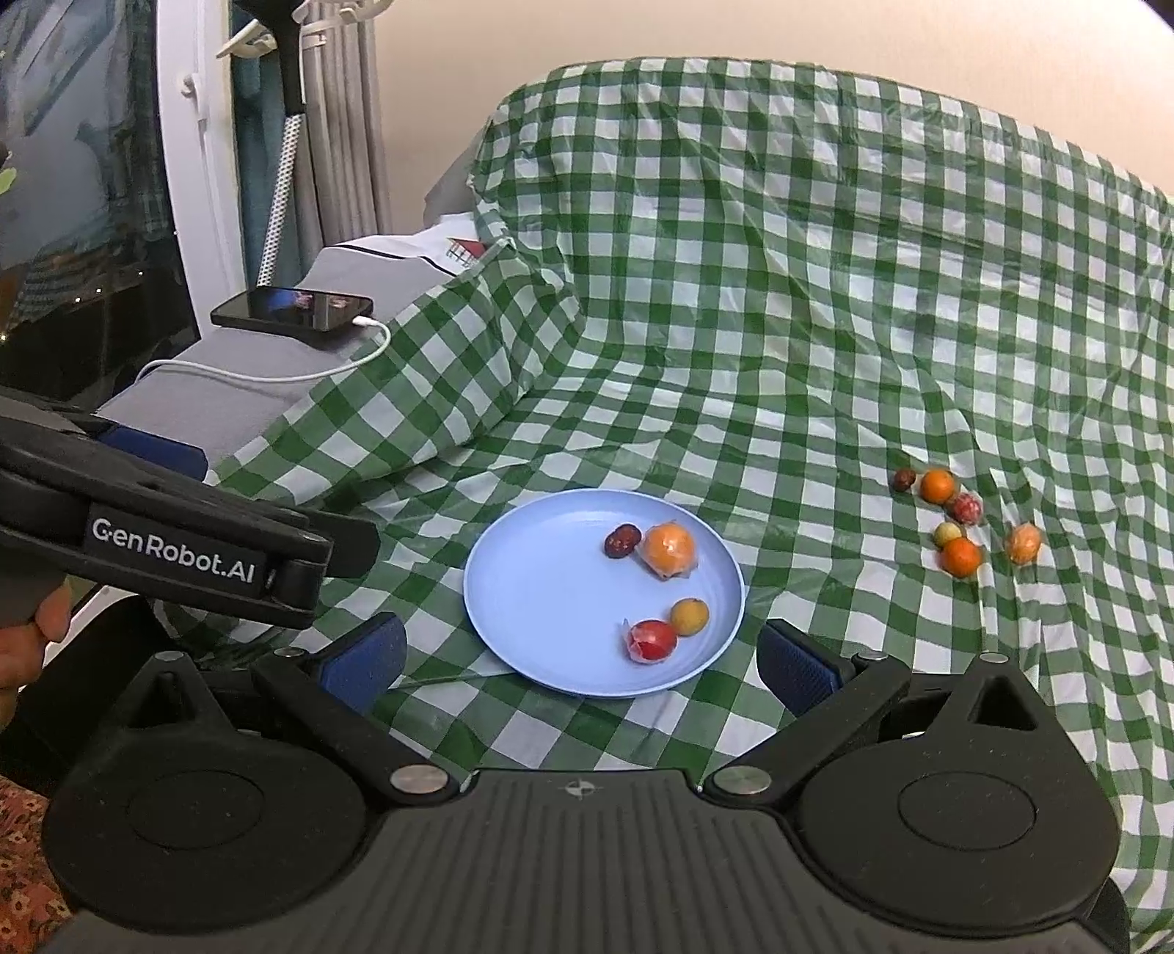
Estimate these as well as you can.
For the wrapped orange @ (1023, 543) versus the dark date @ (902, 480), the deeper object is the dark date.
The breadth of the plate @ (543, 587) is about 8 inches.
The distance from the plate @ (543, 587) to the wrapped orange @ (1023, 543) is 18 inches.
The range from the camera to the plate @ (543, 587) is 16 inches.
